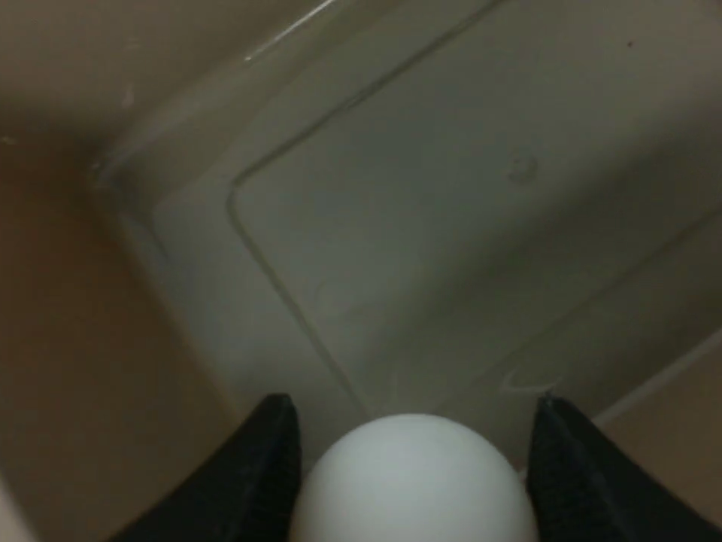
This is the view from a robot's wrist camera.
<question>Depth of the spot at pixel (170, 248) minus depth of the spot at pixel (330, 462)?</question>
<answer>About 12.5 centimeters.</answer>
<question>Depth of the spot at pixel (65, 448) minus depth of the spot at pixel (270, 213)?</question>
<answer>About -7.0 centimeters.</answer>
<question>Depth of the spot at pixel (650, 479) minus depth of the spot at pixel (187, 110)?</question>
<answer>About -14.2 centimeters.</answer>
